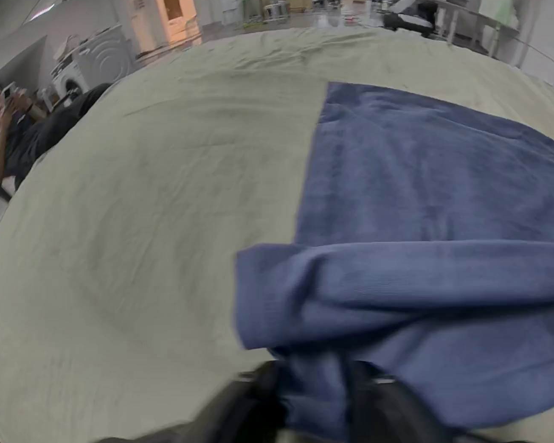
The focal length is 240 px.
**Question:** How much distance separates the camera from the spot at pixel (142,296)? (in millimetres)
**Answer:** Close to 141 millimetres.

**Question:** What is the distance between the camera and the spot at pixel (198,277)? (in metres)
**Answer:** Estimated at 0.142 metres.

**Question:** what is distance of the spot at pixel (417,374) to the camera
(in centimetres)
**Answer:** The camera is 10.9 centimetres from the spot at pixel (417,374).

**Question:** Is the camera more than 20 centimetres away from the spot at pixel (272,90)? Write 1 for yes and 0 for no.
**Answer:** 1

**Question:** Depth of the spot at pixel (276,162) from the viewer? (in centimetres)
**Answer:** That's 19.3 centimetres.

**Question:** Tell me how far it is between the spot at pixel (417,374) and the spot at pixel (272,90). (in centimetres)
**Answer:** It comes to 33.2 centimetres.

